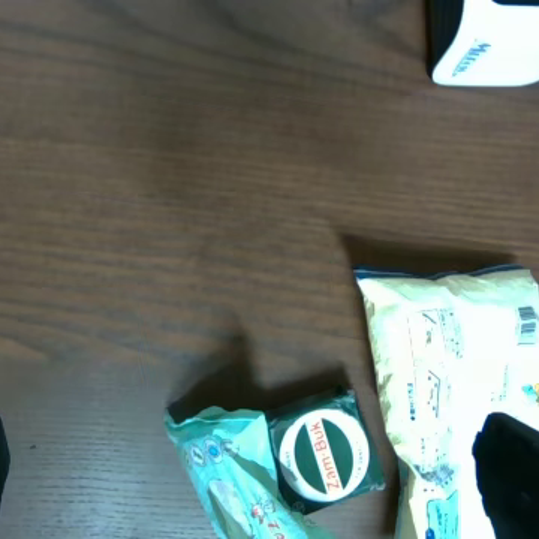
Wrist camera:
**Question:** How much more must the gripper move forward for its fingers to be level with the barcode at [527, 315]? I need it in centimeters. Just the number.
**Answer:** 18.2

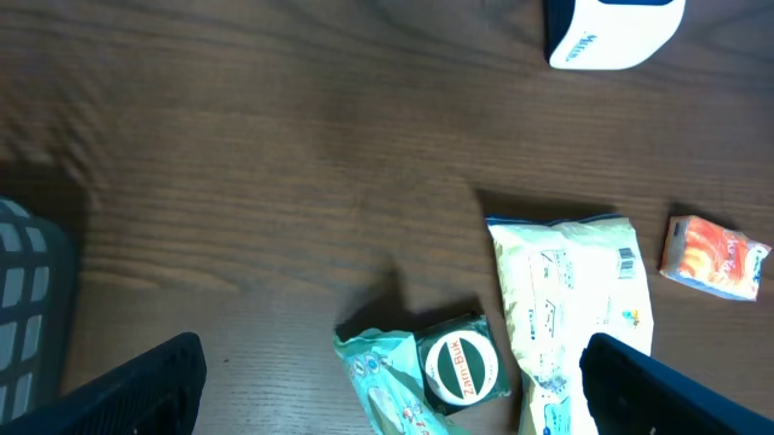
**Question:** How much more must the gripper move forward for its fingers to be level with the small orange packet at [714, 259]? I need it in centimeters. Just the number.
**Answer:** 19.7

